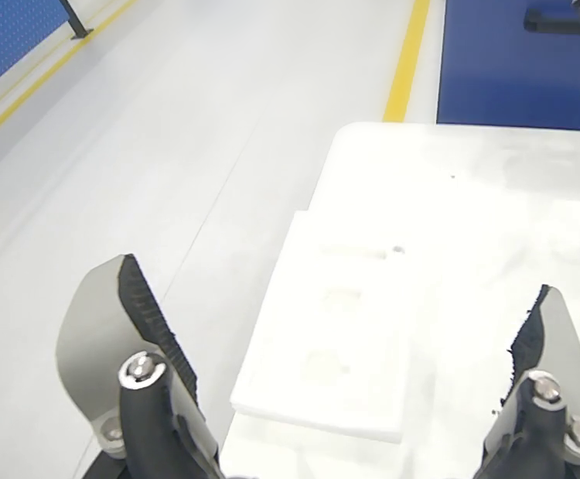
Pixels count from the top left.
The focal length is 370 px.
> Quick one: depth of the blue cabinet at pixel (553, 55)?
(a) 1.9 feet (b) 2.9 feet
a
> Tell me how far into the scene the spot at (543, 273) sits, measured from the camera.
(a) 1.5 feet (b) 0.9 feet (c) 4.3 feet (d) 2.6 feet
a
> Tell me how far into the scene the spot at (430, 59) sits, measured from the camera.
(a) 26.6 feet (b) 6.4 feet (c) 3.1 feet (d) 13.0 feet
b
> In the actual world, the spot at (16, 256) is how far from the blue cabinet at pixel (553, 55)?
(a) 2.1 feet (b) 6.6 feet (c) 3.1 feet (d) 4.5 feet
b
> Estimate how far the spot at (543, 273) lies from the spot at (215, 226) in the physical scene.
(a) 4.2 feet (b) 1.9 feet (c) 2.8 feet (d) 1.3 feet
a
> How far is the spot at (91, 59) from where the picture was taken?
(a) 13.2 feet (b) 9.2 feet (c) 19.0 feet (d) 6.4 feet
b
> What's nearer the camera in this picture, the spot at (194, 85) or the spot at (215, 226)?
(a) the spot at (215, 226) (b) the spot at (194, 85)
a
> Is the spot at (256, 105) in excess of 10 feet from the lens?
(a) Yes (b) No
b
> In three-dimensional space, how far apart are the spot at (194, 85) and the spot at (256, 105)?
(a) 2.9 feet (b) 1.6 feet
b
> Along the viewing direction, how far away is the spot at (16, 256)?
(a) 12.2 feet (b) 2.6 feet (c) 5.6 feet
c
